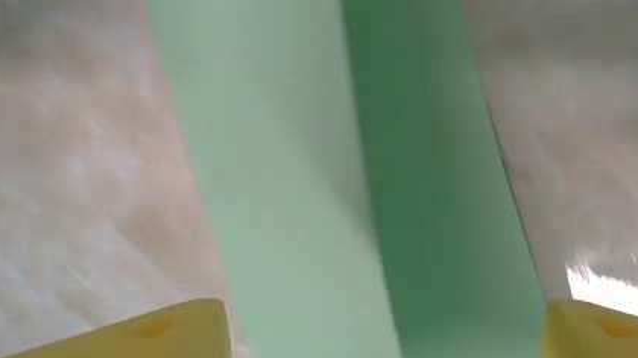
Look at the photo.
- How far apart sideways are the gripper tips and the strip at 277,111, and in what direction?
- The off-center distance of the strip at 277,111 from the gripper centerline is 1.2 in left.
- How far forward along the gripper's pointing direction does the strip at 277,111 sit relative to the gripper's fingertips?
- The fingertips would draw even with the strip at 277,111 after a forward move of 3.2 in.
